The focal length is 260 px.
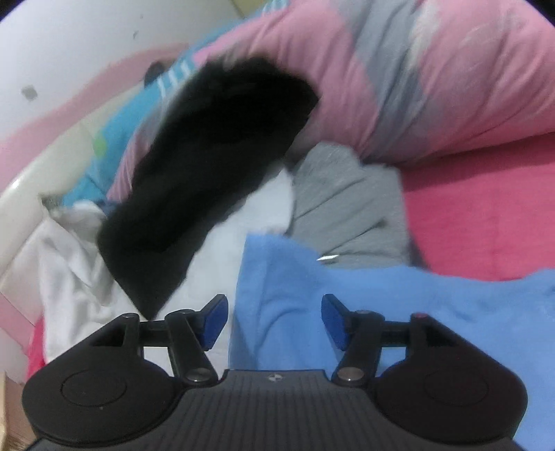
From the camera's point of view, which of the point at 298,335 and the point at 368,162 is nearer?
the point at 298,335

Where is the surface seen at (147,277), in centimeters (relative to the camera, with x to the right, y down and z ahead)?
(-11.9, 3.6, 21.8)

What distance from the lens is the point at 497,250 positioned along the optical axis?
0.19 metres

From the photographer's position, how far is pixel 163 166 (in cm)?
24.3

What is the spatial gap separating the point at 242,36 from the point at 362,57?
12.8 cm

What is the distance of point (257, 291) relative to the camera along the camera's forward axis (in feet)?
0.53

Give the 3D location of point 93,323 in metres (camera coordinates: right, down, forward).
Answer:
(-0.186, 0.087, 0.206)

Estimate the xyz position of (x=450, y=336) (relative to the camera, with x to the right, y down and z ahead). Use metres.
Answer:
(0.060, 0.034, 0.070)

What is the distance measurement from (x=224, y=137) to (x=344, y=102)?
0.13 m

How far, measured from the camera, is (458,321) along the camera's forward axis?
0.17 metres

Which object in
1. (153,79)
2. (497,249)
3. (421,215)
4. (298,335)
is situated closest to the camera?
(298,335)

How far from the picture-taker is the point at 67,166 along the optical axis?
0.66 metres

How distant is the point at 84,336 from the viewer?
197 millimetres

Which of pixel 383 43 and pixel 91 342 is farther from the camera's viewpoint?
pixel 383 43

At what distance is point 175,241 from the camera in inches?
8.62

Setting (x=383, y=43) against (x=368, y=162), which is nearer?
(x=383, y=43)

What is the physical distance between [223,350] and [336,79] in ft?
0.88

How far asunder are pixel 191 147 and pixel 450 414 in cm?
26.4

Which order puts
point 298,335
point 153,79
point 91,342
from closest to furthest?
point 91,342 < point 298,335 < point 153,79

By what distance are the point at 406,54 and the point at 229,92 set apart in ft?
0.61

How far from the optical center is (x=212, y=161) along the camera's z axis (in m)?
0.23

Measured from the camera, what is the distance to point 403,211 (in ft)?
0.81

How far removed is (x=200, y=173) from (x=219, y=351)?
0.15 metres
